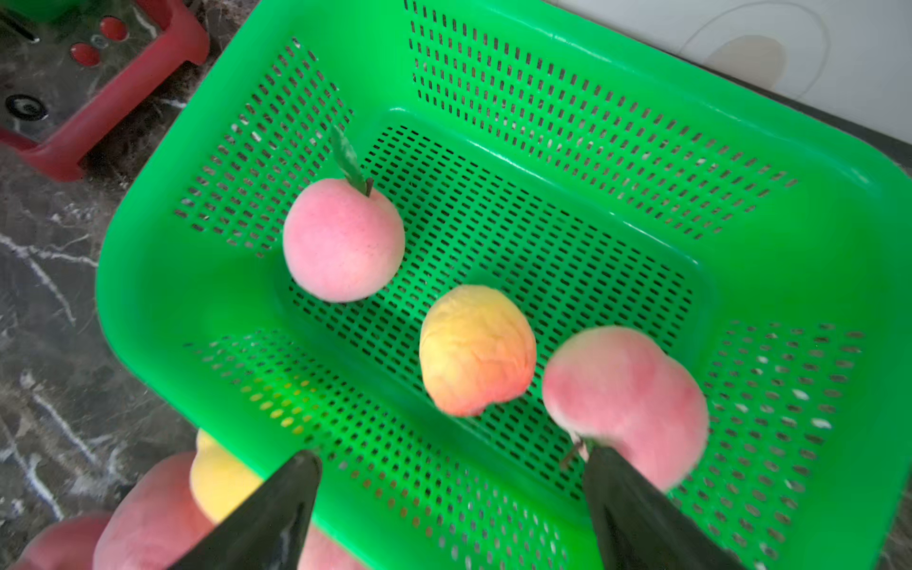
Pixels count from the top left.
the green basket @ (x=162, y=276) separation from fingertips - 7.9 inches
